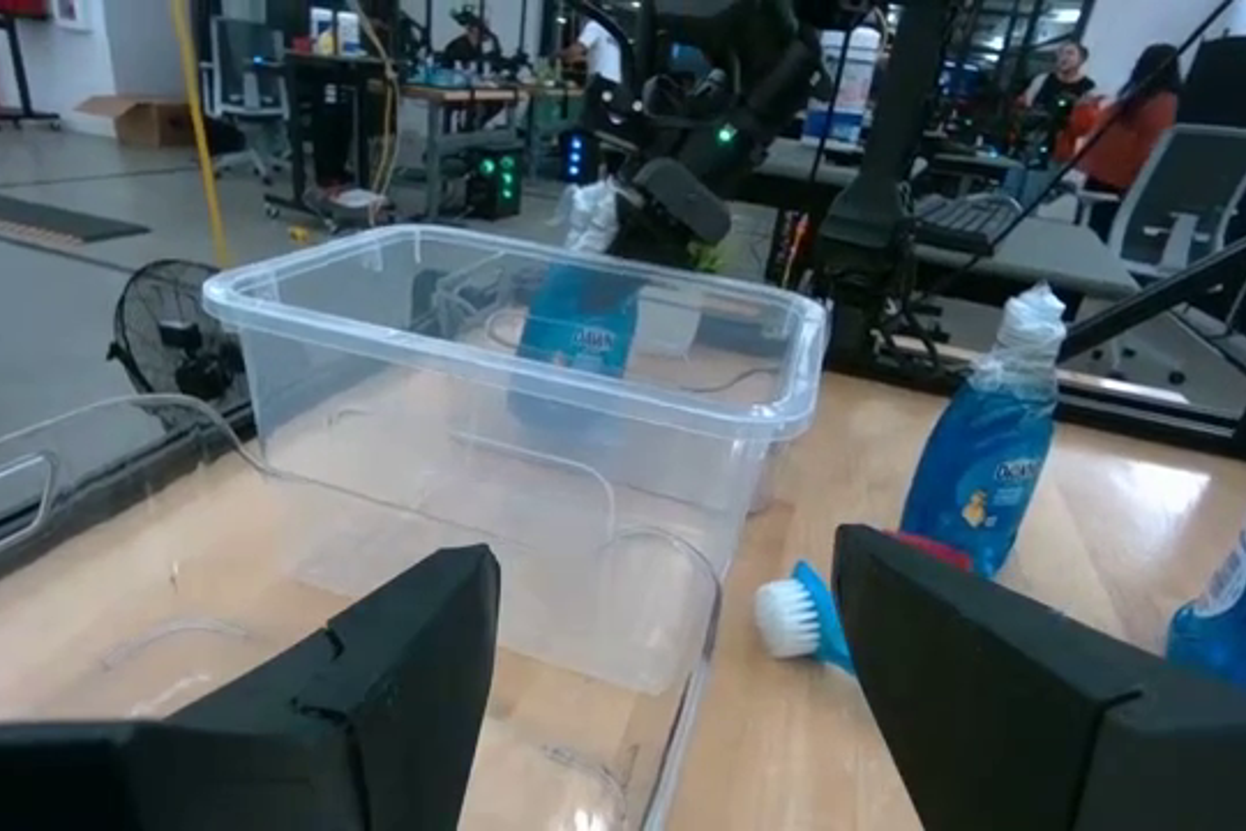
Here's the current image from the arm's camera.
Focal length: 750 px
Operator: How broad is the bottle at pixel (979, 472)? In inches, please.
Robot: 2.2 in.
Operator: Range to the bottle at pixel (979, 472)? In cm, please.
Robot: 41.4 cm.
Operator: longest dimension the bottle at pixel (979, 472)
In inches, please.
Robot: 5.9 in.
